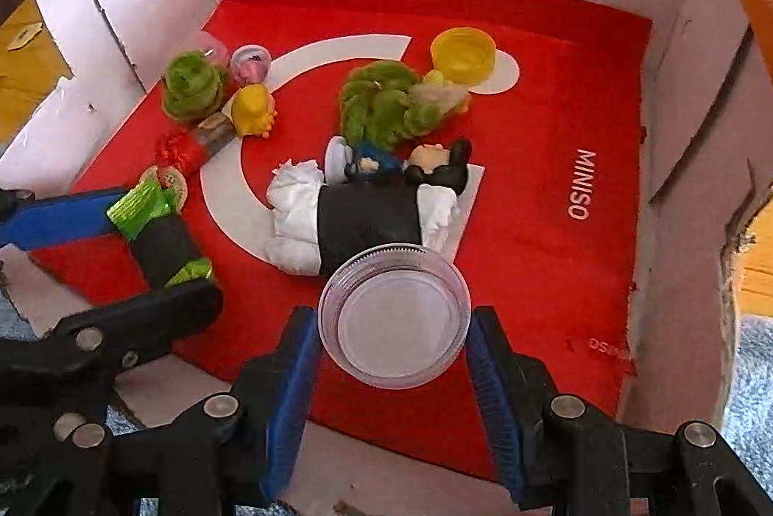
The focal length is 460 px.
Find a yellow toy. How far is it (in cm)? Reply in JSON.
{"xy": [252, 110], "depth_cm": 18.7}
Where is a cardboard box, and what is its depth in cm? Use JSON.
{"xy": [747, 47], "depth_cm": 9.4}
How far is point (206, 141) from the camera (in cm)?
18.8
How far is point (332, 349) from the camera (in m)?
0.121
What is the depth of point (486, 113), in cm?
19.3
